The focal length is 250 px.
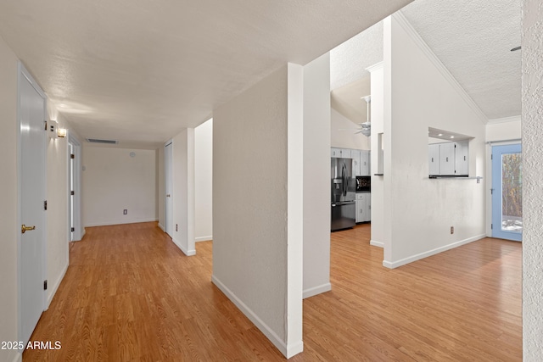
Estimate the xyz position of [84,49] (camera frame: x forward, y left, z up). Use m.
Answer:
(1.68, 1.24, 0.87)

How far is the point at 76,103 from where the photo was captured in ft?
9.59

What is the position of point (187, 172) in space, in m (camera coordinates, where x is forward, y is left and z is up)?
(4.43, 1.47, 0.15)

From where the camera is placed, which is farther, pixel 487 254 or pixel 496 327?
pixel 487 254

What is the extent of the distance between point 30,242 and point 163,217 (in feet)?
15.1

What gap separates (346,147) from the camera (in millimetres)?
8156

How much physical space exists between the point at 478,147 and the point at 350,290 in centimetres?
481

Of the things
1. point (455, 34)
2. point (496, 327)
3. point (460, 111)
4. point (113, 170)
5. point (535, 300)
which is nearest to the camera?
point (535, 300)

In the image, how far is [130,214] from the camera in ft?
24.6

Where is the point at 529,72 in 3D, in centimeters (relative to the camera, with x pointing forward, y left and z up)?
(80, -81, 34)

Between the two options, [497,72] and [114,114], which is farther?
[497,72]

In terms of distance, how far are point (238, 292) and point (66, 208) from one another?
9.86 feet

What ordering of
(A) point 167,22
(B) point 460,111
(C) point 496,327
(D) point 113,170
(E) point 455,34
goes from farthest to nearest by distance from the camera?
(D) point 113,170 > (B) point 460,111 > (E) point 455,34 > (C) point 496,327 > (A) point 167,22

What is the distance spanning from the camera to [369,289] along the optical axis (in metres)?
2.98

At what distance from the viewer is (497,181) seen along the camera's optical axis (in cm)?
551

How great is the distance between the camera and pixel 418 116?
4.06m

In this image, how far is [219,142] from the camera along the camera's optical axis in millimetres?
3037

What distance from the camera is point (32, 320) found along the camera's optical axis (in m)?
2.13

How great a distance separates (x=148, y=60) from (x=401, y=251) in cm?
395

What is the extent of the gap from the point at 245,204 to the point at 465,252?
433cm

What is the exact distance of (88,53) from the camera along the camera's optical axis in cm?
174

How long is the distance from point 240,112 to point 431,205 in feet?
11.9

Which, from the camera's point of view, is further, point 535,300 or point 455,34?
point 455,34
